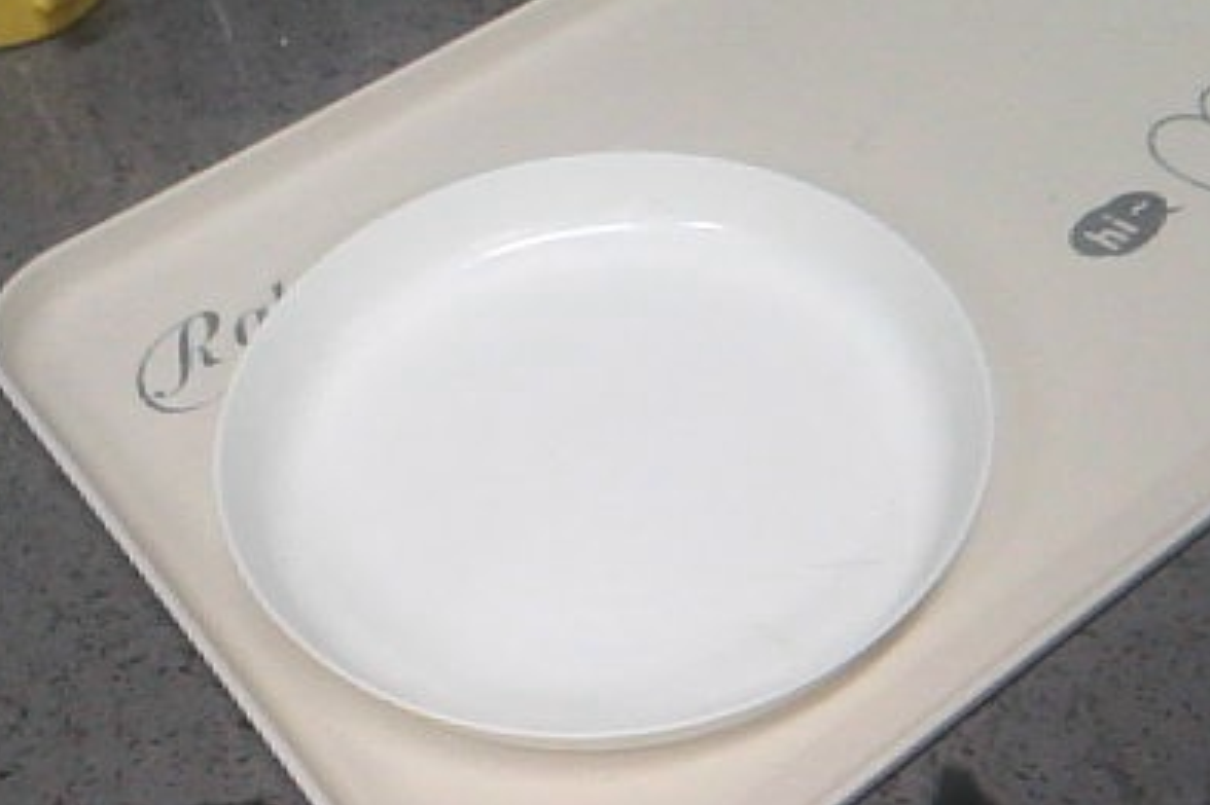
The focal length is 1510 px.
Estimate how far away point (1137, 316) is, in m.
0.39
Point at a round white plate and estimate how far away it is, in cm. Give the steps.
Location: (609, 439)
Edge pixels: (217, 450), (989, 450)
Apparent span = 989 - 217 = 772 px
Physical span: about 18.3 cm
Depth = focal length * physical span / apparent span = 1510 * 18.3 / 772 = 35.8 cm
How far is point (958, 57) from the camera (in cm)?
46.3
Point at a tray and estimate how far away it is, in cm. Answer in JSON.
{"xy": [1205, 183], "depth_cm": 41.8}
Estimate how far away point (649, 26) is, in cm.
48.7
